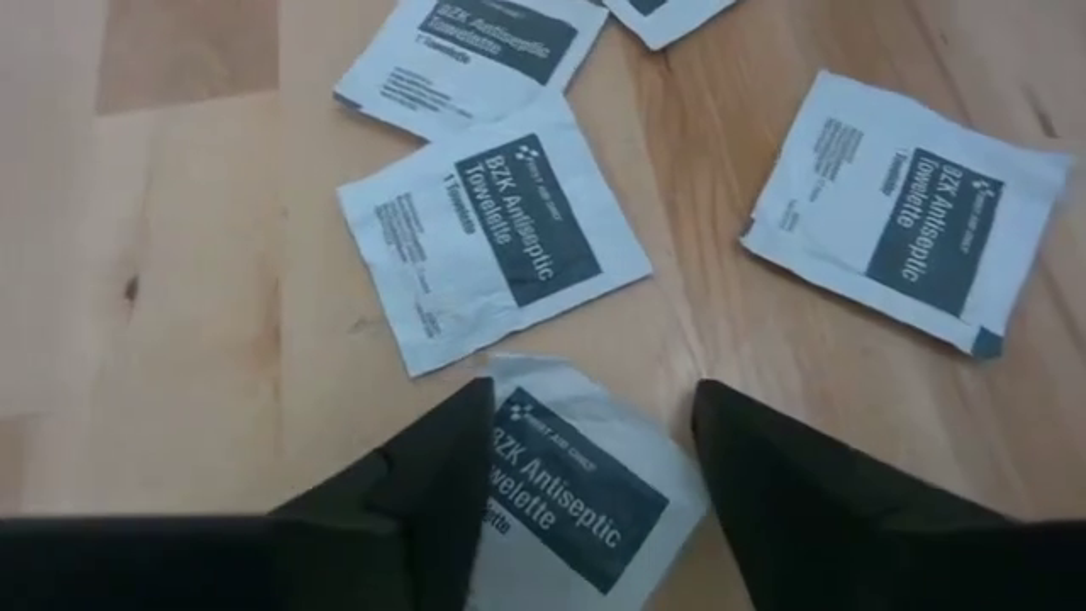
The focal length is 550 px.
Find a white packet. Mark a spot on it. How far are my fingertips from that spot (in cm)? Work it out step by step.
Where the fingertips would meet: pixel (600, 401), depth ~ 10.9 cm
White packet: pixel (903, 211), depth ~ 9.2 cm
Forward = object depth - fingertip depth = 9.2 - 10.9 = -1.7 cm
Right of the fingertips ~ 4.9 cm
Down from the fingertips ~ -3.5 cm
Distance = sqrt(forward**2 + right**2 + down**2) = sqrt((-1.7)**2 + 4.9**2 + (-3.5)**2) = 6.3 cm
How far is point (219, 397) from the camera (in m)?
0.084
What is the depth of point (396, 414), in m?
0.082
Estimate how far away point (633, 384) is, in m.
0.085
